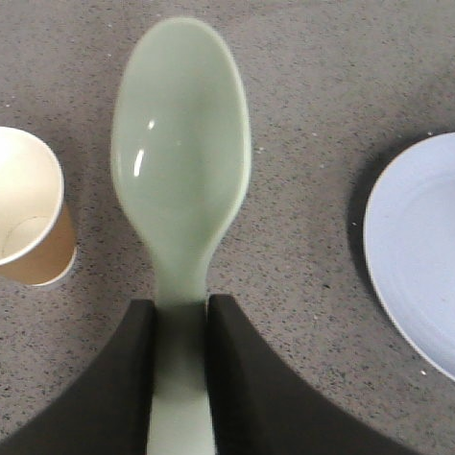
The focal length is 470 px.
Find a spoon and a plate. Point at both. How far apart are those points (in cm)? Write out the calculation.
Spoon: pixel (181, 133), depth ≈ 15.0 cm
Plate: pixel (431, 208), depth ≈ 41.4 cm
Difference in the image plane ≈ 21.9 cm
Depth difference = 41.4 - 15.0 = 26.4 cm
Distance = √(difference in the image plane² + depth difference²) = √(21.9² + 26.4²) = 34.3 cm
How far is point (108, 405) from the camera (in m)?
0.071
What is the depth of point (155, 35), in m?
0.146
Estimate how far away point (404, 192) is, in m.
0.413
